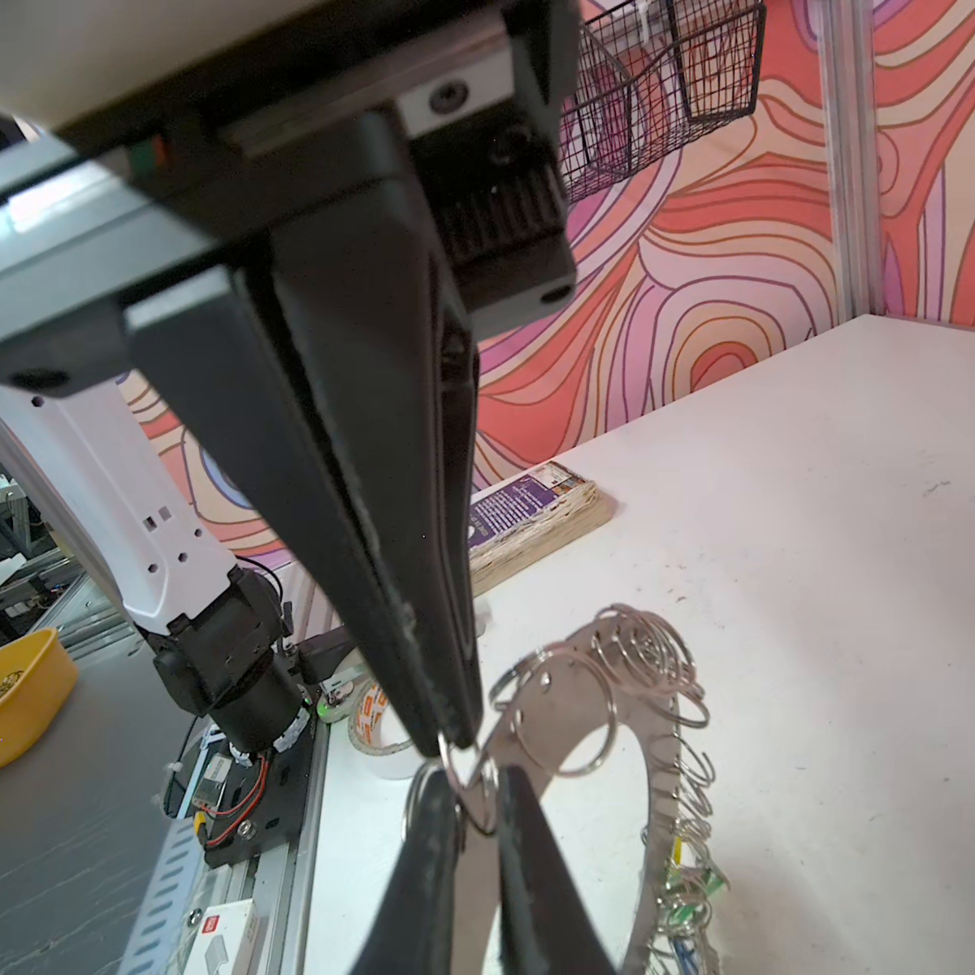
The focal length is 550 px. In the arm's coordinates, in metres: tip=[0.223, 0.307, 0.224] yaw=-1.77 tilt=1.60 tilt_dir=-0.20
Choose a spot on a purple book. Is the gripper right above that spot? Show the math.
Purple book: pixel (534, 522)
Spot straight below the gripper: below the picture
Offset right in the picture ≈ -0.002 m
Offset up in the picture ≈ 0.400 m
Picture right, in the arm's axes = (cos(yaw), sin(yaw)) = (cos(-1.77), sin(-1.77)) = (-0.198, -0.980)
Picture up, in the arm's axes = (-sin(yaw), cos(yaw)) = (0.980, -0.198)
Move = offset right · picture right + offset up · picture up = -0.002 · (-0.198, -0.980) + 0.400 · (0.980, -0.198) = (0.392, -0.077) m
New position = tip + move = (0.223, 0.307) + (0.392, -0.077) = (0.615, 0.230) m
Distance to move = √(0.392² + (-0.077)²) = 0.399 m
Lined up (within 0.02 m)? 0.399 ≥ 0.02, so no
